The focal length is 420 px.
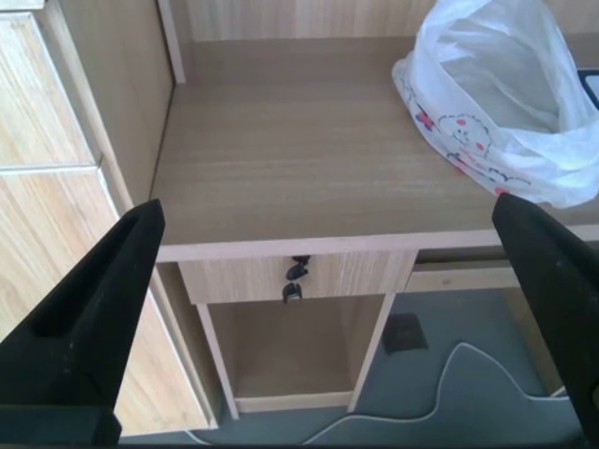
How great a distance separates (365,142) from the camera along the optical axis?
0.581 m

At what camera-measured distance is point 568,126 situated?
0.549 metres

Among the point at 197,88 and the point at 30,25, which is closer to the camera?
the point at 30,25

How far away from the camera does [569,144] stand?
1.468 ft

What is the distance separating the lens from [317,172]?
21.27 inches

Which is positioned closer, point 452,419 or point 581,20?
point 581,20

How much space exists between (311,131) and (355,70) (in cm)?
17.8

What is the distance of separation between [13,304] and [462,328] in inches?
41.49

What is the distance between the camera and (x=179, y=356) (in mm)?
659

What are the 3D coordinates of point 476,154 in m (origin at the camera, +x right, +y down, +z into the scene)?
(0.208, -0.081, 0.507)

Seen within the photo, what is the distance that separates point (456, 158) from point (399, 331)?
72.5 cm

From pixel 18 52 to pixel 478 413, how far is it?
1.138 meters

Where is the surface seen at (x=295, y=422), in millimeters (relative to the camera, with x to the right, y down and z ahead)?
(-11, 476, 1007)

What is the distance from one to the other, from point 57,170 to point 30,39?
0.393ft

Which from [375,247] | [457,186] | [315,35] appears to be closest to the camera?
[375,247]

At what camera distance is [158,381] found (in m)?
0.718

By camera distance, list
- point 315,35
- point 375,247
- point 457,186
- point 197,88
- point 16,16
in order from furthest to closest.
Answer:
point 315,35 > point 197,88 > point 457,186 > point 375,247 > point 16,16

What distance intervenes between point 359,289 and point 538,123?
1.131ft

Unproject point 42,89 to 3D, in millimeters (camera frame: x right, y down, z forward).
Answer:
(-194, -101, 313)

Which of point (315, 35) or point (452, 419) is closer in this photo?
point (315, 35)

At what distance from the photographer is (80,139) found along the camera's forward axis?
348 mm

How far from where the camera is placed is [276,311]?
1.056 m

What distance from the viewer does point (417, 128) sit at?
1.985ft
